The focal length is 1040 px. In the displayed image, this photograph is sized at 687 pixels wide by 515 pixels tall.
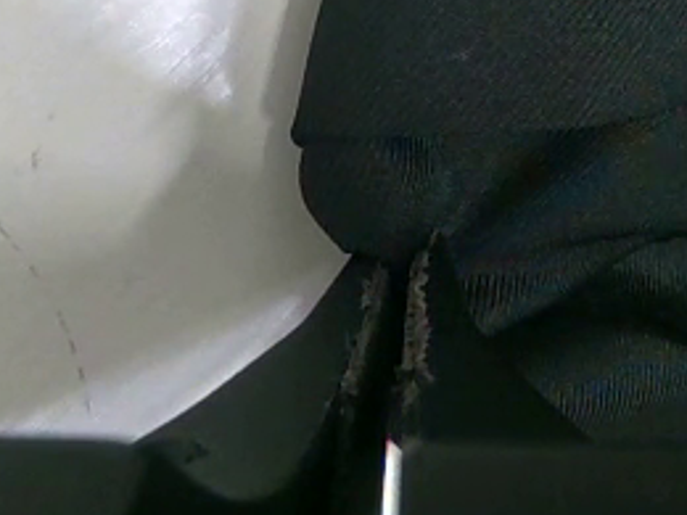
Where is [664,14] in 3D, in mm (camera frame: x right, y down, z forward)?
(49, -37, 151)

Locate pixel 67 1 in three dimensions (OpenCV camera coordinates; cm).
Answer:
(-3.2, -3.0, 12.3)

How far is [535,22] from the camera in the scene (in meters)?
0.14

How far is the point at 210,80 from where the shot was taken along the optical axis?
13.5 cm

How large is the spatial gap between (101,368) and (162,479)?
4.26 inches

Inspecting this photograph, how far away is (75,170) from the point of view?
0.13 metres

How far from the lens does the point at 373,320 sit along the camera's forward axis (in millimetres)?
112

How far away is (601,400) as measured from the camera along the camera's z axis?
0.18m

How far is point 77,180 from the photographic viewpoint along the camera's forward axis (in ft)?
0.43

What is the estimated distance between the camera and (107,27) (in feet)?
0.41

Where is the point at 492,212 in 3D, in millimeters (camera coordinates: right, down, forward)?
(22, -7, 153)

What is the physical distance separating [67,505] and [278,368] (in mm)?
63

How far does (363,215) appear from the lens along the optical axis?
14.4 cm

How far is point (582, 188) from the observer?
158 millimetres
